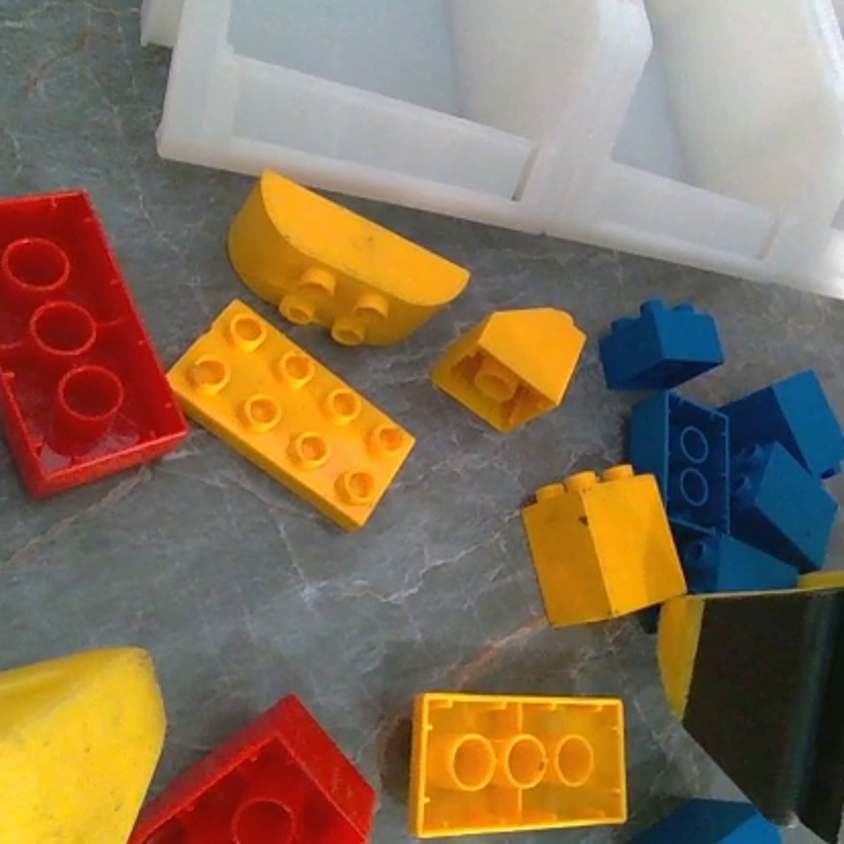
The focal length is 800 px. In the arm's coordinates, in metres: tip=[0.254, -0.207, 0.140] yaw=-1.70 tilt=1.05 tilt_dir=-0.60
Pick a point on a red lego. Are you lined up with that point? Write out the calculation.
Red lego: pixel (45, 310)
Going straight down, the gripper lands at: (248, 718)
Gap right in the image ≈ -0.057 m
Gap up in the image ≈ 0.082 m
Image right, in the arm's axes = (cos(yaw), sin(yaw)) = (cos(-1.70), sin(-1.70)) = (-0.129, -0.992)
Image up, in the arm's axes = (-sin(yaw), cos(yaw)) = (0.992, -0.129)
Move = gap right × image right + gap up × image up = -0.057 × (-0.129, -0.992) + 0.082 × (0.992, -0.129) = (0.089, 0.046) m
New position = tip + move = (0.254, -0.207) + (0.089, 0.046) = (0.343, -0.161) m
Length of the move = √(0.089² + 0.046²) = 0.100 m
Lined up (within 0.02 m)? 0.100 ≥ 0.02, so no
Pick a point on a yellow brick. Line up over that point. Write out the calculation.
Yellow brick: pixel (245, 378)
Going straight down, the gripper lands at: (248, 718)
Gap right in the image ≈ -0.010 m
Gap up in the image ≈ 0.083 m
Image right, in the arm's axes = (cos(yaw), sin(yaw)) = (cos(-1.70), sin(-1.70)) = (-0.129, -0.992)
Image up, in the arm's axes = (-sin(yaw), cos(yaw)) = (0.992, -0.129)
Move = gap right × image right + gap up × image up = -0.010 × (-0.129, -0.992) + 0.083 × (0.992, -0.129) = (0.084, -0.001) m
New position = tip + move = (0.254, -0.207) + (0.084, -0.001) = (0.338, -0.208) m
Length of the move = √(0.084² + (-0.001)²) = 0.084 m
Already lined up (within 0.02 m)? 0.084 ≥ 0.02, so no
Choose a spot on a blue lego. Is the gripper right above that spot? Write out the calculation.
Blue lego: pixel (653, 351)
Going straight down, the gripper lands at: (248, 718)
Gap right in the image ≈ 0.120 m
Gap up in the image ≈ 0.122 m
Image right, in the arm's axes = (cos(yaw), sin(yaw)) = (cos(-1.70), sin(-1.70)) = (-0.129, -0.992)
Image up, in the arm's axes = (-sin(yaw), cos(yaw)) = (0.992, -0.129)
Move = gap right × image right + gap up × image up = 0.120 × (-0.129, -0.992) + 0.122 × (0.992, -0.129) = (0.106, -0.135) m
New position = tip + move = (0.254, -0.207) + (0.106, -0.135) = (0.360, -0.342) m
Length of the move = √(0.106² + (-0.135)²) = 0.172 m
Lined up (within 0.02 m)? 0.172 ≥ 0.02, so no
